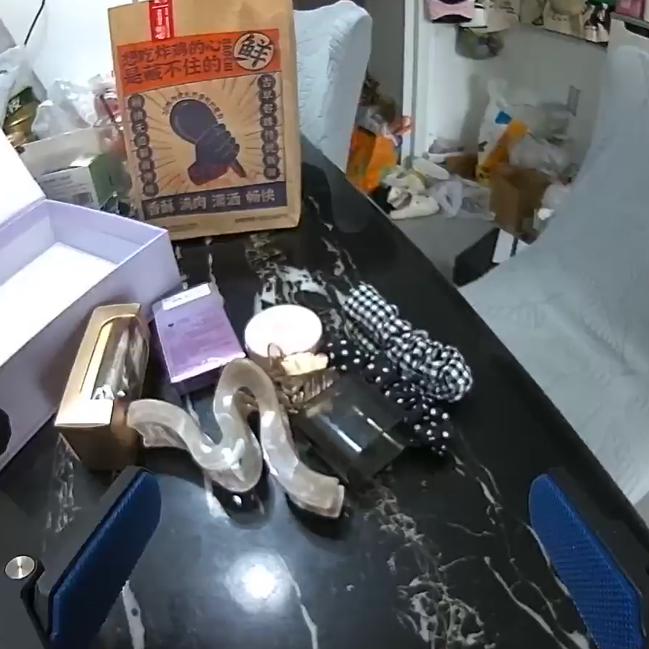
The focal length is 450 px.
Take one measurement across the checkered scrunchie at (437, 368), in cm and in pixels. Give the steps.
Actual span ≈ 9.9 cm
Edge pixels: (342, 299), (468, 391)
Span in the image = √((468 − 342)² + (391 − 299)²) = 156 px
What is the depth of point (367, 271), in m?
0.37
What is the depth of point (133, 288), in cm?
30.5
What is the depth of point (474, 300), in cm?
75.7
